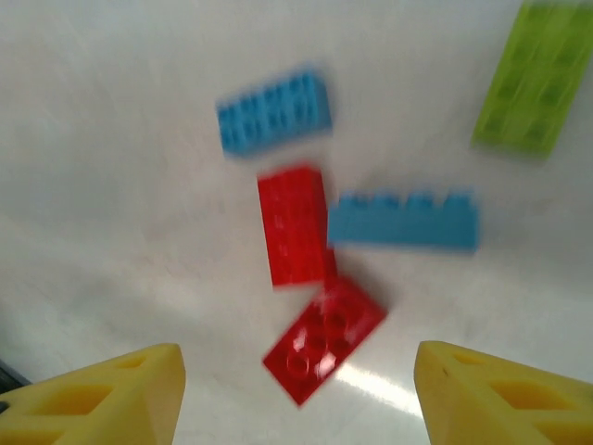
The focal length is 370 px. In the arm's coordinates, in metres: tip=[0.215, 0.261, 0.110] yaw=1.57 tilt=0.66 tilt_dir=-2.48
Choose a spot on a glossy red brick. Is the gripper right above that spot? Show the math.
Glossy red brick: pixel (340, 317)
Where the gripper would land: (386, 299)
Error right in the picture ≈ -0.019 m
Error up in the picture ≈ -0.007 m
Picture right, in the arm's axes = (cos(yaw), sin(yaw)) = (cos(1.57), sin(1.57)) = (0.001, 1.000)
Picture up, in the arm's axes = (-sin(yaw), cos(yaw)) = (-1.000, 0.001)
Move = error right × picture right + error up × picture up = -0.019 × (0.001, 1.000) + (-0.007) × (-1.000, 0.001) = (0.007, -0.019) m
Goal = tip + move = (0.215, 0.261) + (0.007, -0.019) = (0.222, 0.242) m
Distance to move = √(0.007² + (-0.019)²) = 0.02025 m
Lined up (within 0.02 m)? 0.02025 ≥ 0.02, so no
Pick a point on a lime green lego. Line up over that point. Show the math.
Lime green lego: pixel (542, 67)
Where the gripper would land: (386, 299)
Error right in the picture ≈ 0.070 m
Error up in the picture ≈ 0.102 m
Picture right, in the arm's axes = (cos(yaw), sin(yaw)) = (cos(1.57), sin(1.57)) = (0.001, 1.000)
Picture up, in the arm's axes = (-sin(yaw), cos(yaw)) = (-1.000, 0.001)
Move = error right × picture right + error up × picture up = 0.070 × (0.001, 1.000) + 0.102 × (-1.000, 0.001) = (-0.102, 0.070) m
Goal = tip + move = (0.215, 0.261) + (-0.102, 0.070) = (0.113, 0.331) m
Distance to move = √((-0.102)² + 0.070²) = 0.124 m
Lined up to begin with (within 0.02 m)? 0.124 ≥ 0.02, so no
